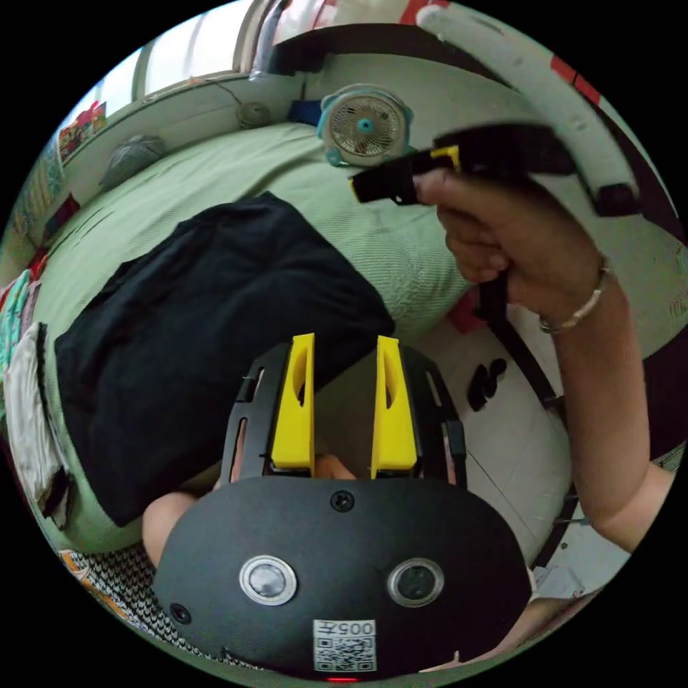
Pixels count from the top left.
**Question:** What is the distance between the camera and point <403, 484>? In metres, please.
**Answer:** around 0.050 metres

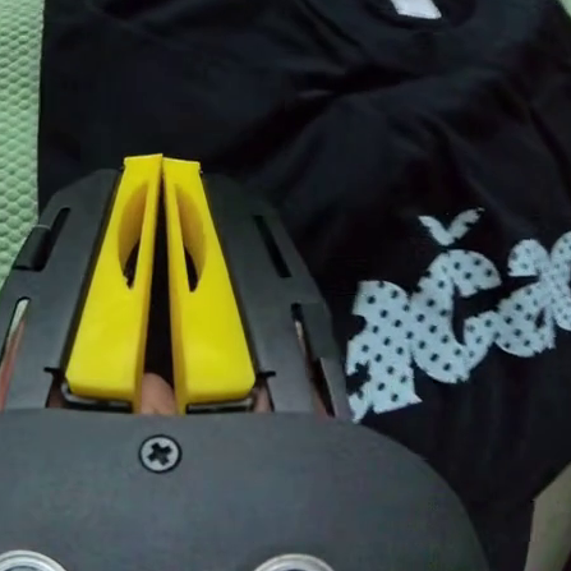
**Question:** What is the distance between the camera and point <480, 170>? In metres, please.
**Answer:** around 0.253 metres

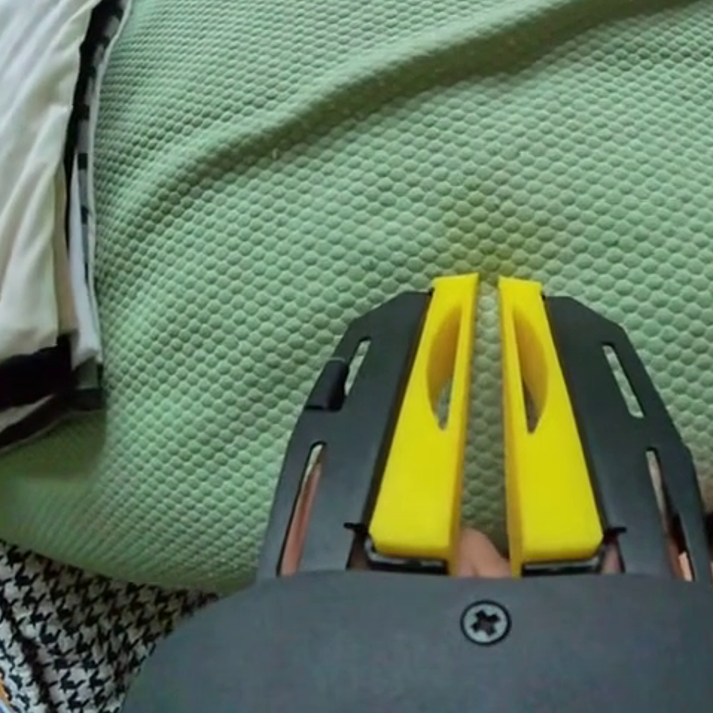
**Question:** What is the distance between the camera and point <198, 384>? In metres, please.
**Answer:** around 0.231 metres

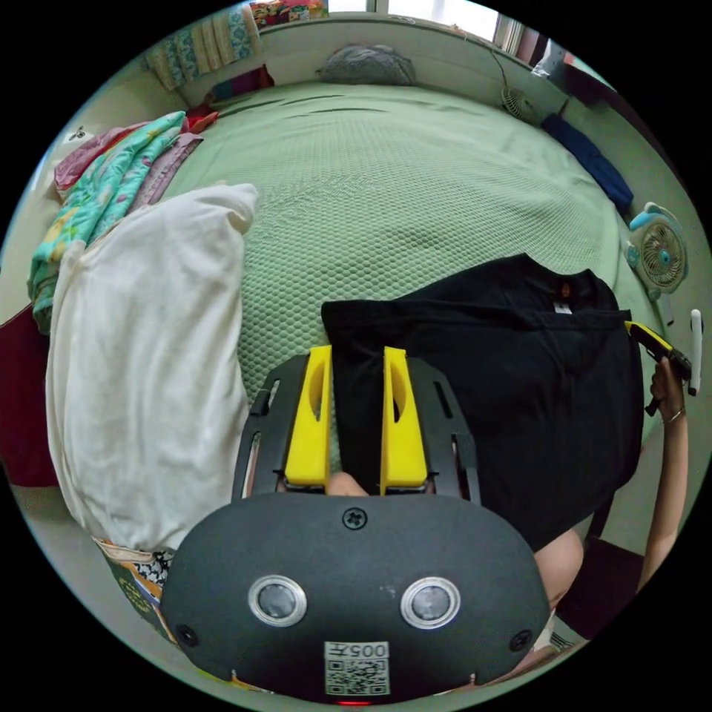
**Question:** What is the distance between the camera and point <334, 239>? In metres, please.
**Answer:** around 0.219 metres

